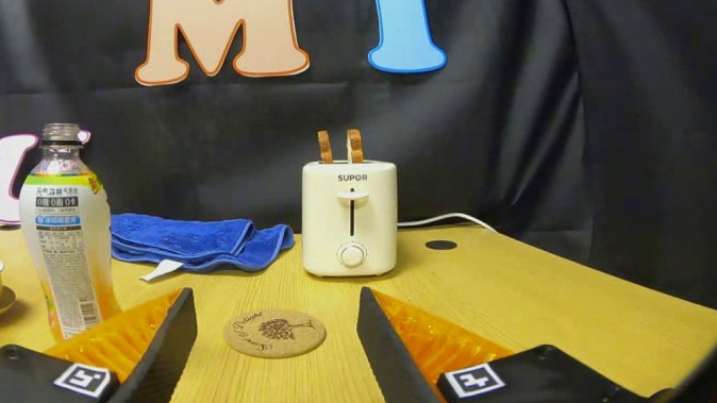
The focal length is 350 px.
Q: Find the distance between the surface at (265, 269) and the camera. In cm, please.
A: 50.9cm
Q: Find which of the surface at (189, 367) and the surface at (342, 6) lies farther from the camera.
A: The surface at (342, 6)
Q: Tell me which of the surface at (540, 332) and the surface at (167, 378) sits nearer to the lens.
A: The surface at (167, 378)
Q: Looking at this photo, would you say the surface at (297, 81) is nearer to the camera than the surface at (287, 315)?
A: No
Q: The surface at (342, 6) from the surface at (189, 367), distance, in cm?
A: 79.6cm
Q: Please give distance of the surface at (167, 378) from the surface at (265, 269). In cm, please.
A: 43.3cm
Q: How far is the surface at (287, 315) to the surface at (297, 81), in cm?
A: 55.2cm
